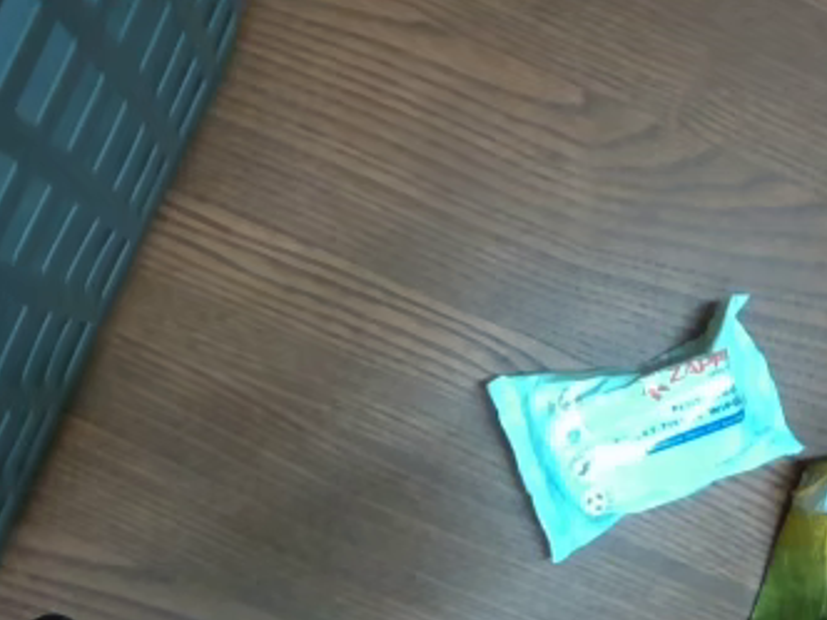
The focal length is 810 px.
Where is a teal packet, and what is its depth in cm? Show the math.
Position in the image: (626, 439)
Edge pixels: (521, 472), (771, 380)
Apparent size = √((771 − 521)² + (472 − 380)²) = 266 px
Real size ≈ 12.1 cm
Depth = focal length × real size / apparent size = 810 × 12.1 / 266 = 36.8 cm
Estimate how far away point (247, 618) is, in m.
0.360
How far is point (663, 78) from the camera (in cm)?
39.3
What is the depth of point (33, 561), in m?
0.354
